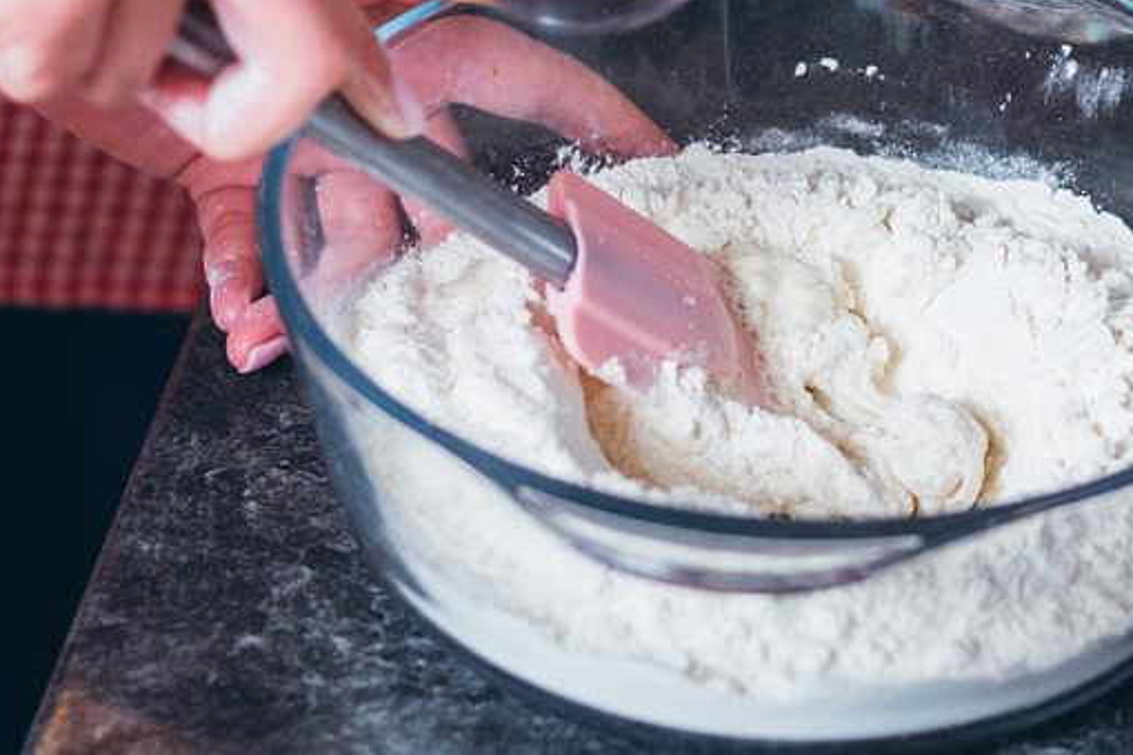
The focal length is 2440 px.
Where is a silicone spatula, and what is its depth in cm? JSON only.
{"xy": [556, 245], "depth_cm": 55.7}
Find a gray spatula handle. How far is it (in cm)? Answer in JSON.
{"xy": [409, 165], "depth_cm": 52.4}
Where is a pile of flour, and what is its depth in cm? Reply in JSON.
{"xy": [843, 420], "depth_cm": 59.5}
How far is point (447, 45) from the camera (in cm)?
62.9
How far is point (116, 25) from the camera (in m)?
0.46
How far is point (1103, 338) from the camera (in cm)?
57.8
